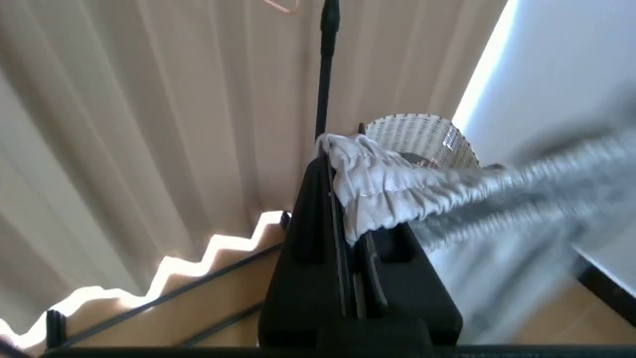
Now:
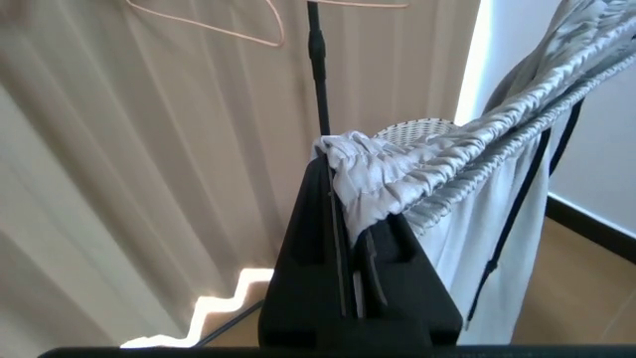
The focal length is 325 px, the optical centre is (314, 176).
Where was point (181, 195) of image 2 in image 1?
[158, 152]
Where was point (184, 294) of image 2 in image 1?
[149, 254]
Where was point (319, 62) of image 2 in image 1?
[330, 36]
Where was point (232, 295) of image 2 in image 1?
[199, 260]
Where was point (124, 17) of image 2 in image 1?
out of view
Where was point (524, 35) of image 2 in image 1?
[542, 45]
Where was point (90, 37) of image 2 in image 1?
out of view
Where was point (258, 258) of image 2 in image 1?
[232, 224]
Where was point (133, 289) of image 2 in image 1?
[94, 242]
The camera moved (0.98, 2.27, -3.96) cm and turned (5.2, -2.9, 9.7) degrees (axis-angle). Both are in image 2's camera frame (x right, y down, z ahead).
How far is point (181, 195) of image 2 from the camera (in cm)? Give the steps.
In image 1: (158, 152)
Lens distortion: small
Corrected for the turn = (158, 152) rotated by (-5.2, 2.9, -9.7) degrees = (178, 206)
Shift in y = 206 − 195 = 11 px
Pixels from centre = 206 − 176 = 30 px
Depth = (focal length × move down − pixels from centre × move ahead) / shift = (325 × 2.27 − 30 × (-3.96)) / 11 = (737.75 − (-118.8)) / 11 = 856.55 / 11 = 77.9 cm
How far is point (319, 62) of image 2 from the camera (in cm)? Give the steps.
In image 1: (330, 36)
Lens distortion: small
Corrected for the turn = (330, 36) rotated by (-5.2, 2.9, -9.7) degrees = (325, 67)
Shift in x = 325 − 319 = 6 px, too small to triangulate
Estimated depth ≈ 63.0 cm
